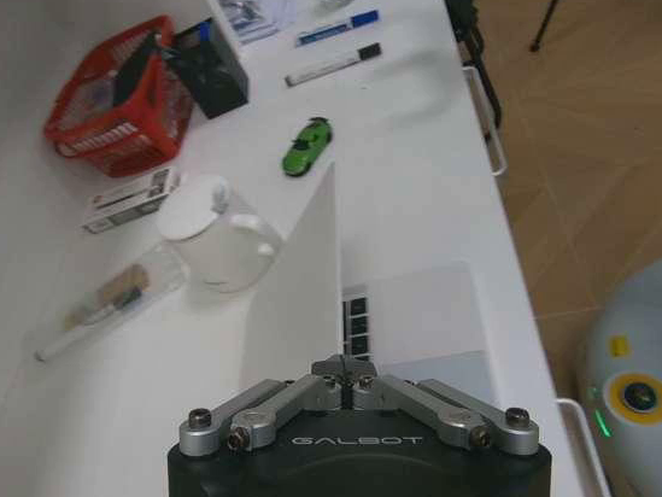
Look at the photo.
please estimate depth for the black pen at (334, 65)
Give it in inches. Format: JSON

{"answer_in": 27.2}

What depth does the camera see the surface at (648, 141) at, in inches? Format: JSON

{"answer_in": 54.0}

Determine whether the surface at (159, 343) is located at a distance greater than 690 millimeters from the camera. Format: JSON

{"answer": false}

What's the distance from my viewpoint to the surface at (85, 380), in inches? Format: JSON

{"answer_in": 20.2}

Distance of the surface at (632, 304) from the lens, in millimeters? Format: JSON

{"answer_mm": 893}

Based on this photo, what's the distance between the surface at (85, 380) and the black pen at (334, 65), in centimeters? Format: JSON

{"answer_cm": 52.7}

